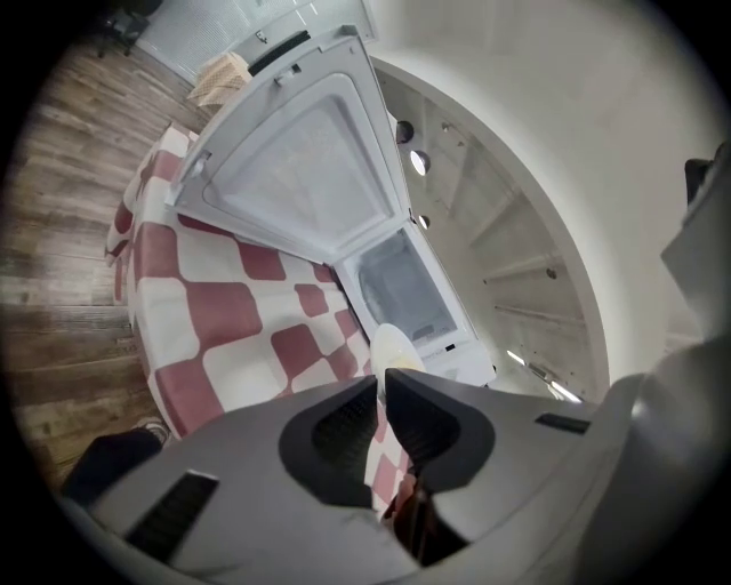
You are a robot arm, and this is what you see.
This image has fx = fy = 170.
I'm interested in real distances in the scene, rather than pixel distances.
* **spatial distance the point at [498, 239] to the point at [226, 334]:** 412.6 cm
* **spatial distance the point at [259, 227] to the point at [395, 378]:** 25.4 cm
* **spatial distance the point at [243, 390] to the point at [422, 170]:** 348.5 cm
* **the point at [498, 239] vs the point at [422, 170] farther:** The point at [498, 239]
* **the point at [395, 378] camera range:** 9.2 cm
